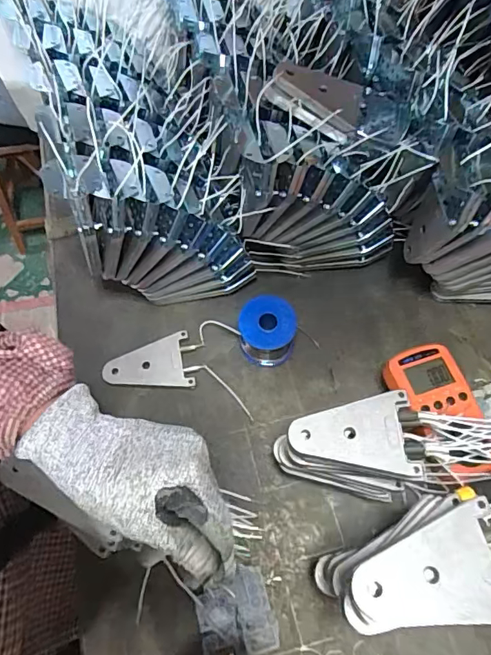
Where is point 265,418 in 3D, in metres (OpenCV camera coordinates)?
(0.022, 0.100, 0.538)

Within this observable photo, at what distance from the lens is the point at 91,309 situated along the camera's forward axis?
1.974 ft

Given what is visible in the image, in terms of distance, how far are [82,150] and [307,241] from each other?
25.9cm

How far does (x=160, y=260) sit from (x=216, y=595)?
331 mm

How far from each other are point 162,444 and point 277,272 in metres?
0.34

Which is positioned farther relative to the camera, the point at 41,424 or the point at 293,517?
the point at 293,517

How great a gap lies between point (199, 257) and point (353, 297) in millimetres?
206

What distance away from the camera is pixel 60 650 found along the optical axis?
52.9cm

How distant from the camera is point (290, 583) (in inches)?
18.85

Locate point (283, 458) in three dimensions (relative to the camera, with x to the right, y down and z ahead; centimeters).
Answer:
(3.6, 12.4, 46.8)

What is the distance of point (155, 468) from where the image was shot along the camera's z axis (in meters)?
0.29

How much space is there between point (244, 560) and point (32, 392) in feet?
0.97

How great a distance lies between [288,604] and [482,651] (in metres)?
0.17

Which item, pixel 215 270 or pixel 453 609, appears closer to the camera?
pixel 453 609

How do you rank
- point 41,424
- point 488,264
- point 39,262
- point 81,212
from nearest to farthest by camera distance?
point 41,424 → point 81,212 → point 488,264 → point 39,262

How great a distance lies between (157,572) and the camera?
19.05 inches

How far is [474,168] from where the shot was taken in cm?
44.1

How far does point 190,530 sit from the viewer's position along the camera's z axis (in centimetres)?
29.9

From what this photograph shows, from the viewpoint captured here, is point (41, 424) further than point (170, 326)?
No

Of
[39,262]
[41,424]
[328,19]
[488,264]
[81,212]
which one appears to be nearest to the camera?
[41,424]

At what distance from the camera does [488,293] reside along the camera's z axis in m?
0.56

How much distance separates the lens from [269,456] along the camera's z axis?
1.717 feet

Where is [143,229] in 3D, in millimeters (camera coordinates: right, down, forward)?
(-98, -95, 451)
